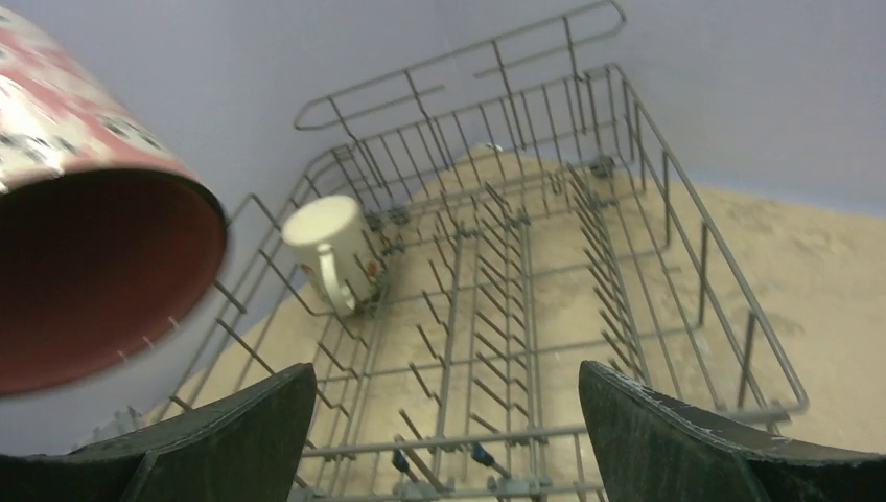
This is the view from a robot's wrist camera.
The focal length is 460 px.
Operator: Should a centred tool travel towards or away from the right side of the frame to grab the pink mug located at (115, 229)?
Robot: Away from.
Operator: Which way should the wrist camera pan, left or right, to bring the pink mug located at (115, 229) to the middle of the image?
Robot: Left.
